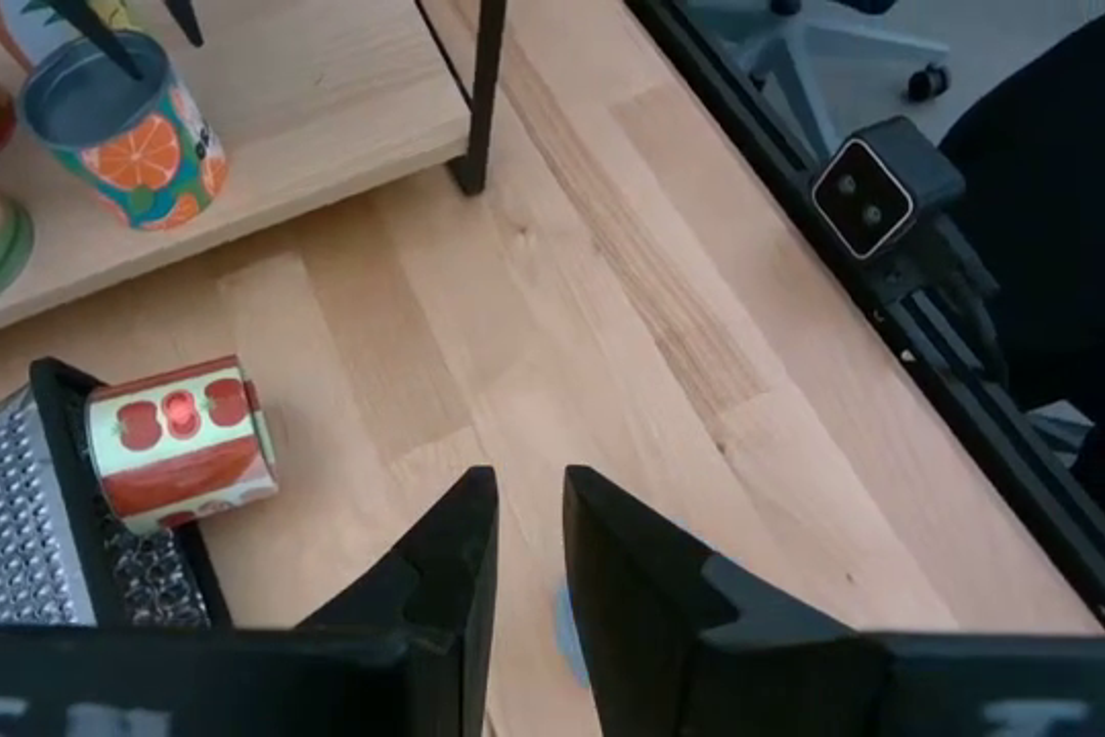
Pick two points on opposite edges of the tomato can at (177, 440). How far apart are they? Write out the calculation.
True size ~ 5.9 cm
Edges: (157, 374), (202, 517)
Size in the image = sqrt((202 - 157)**2 + (517 - 374)**2) = 150 px
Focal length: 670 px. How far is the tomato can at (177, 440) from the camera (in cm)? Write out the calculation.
Distance = focal length * true size / size in the image = 670 * 5.9 / 150 = 26.4 cm
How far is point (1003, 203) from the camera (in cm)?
50.4
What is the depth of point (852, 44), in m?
1.326
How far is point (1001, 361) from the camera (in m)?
0.281
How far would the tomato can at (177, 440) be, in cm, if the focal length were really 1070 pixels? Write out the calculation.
Distance = focal length * true size / size in the image = 1070 * 5.9 / 150 = 42.1 cm
